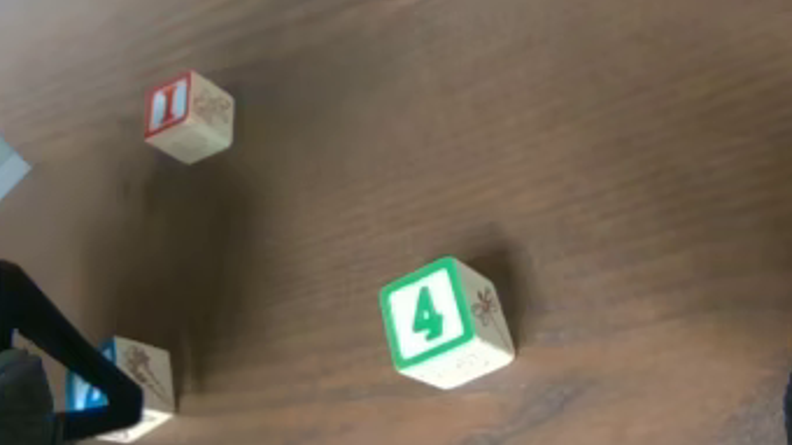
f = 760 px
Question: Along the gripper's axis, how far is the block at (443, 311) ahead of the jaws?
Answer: around 4.7 inches

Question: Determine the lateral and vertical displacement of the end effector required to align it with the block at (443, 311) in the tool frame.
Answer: 0.4 inches right, 3.1 inches down

